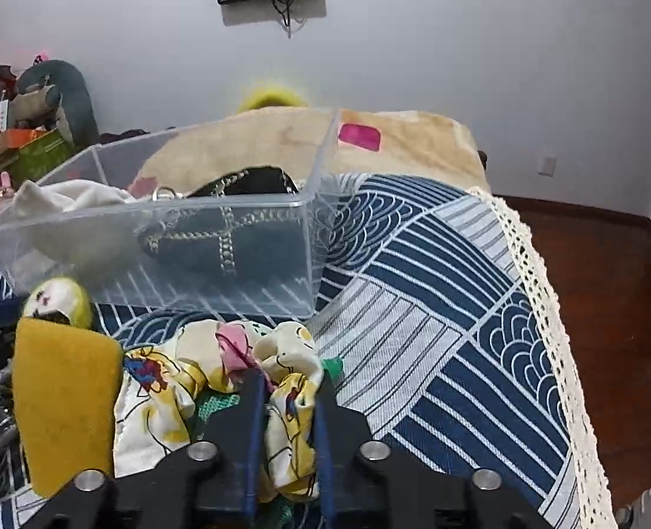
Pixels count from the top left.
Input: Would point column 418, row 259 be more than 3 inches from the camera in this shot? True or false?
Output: True
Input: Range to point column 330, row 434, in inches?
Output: ~3.3 inches
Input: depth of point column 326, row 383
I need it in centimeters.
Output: ~10.8 centimeters
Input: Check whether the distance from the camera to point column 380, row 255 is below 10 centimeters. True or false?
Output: False
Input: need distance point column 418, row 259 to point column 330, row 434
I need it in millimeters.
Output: ~127 millimeters
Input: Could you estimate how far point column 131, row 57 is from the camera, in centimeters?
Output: ~128.2 centimeters
